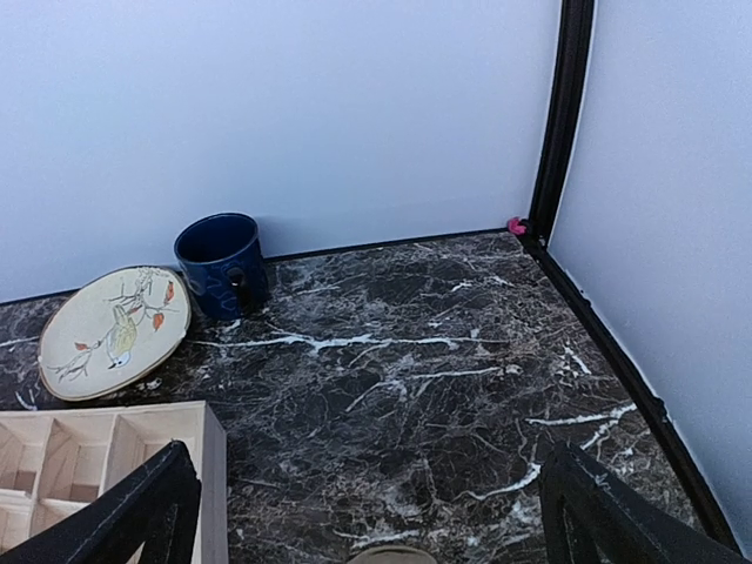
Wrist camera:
1. Estimate the position of the blue mug with respect to the gripper's fingertips: three numbers x, y, z in centimetres, camera axes x right, y down, z forward.
(-14.5, -5.1, 28.2)
